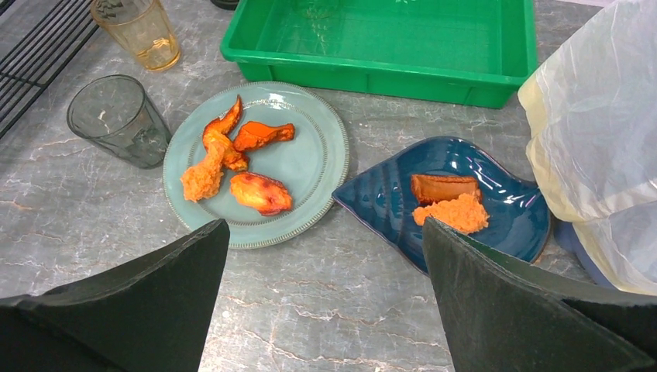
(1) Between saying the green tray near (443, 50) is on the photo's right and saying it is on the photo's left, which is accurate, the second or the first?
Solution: the first
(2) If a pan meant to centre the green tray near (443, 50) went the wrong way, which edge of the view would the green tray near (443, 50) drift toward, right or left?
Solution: right
